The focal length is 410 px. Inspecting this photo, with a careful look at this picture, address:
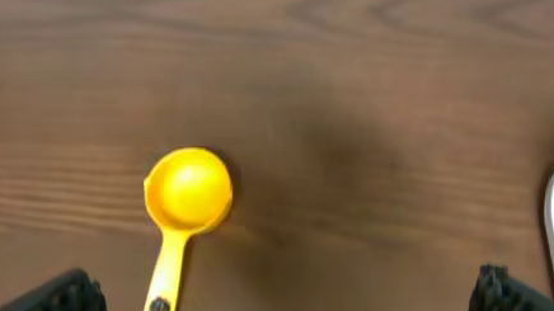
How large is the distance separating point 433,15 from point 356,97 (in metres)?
0.133

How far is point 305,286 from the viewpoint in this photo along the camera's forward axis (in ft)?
0.981

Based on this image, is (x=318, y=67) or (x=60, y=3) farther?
(x=60, y=3)

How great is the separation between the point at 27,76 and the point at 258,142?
251mm

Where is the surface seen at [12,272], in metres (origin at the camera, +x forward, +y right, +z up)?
(0.321, -0.203, -0.090)

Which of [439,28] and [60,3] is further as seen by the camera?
[60,3]

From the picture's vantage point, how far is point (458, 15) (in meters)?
0.414

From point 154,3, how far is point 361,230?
331 mm

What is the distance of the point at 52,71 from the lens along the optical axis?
0.417 meters

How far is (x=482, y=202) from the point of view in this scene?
318 millimetres

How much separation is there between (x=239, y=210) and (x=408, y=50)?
0.739ft

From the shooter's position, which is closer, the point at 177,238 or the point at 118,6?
the point at 177,238

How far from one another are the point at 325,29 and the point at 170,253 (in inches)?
10.34

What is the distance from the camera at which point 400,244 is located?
308mm

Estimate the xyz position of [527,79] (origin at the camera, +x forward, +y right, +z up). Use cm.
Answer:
(37.1, 23.2, 7.0)

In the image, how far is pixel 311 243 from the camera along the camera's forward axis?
314 mm

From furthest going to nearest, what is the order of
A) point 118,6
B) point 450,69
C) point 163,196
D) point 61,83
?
point 118,6, point 61,83, point 450,69, point 163,196

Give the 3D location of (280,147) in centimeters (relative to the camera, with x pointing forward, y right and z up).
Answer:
(35.6, 0.3, 0.7)

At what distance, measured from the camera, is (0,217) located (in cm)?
34.4

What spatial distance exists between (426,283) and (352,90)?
0.585 feet

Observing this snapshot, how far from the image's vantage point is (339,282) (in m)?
0.299

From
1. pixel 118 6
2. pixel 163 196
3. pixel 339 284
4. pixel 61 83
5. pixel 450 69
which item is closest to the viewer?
pixel 339 284

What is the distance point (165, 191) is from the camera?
321 mm
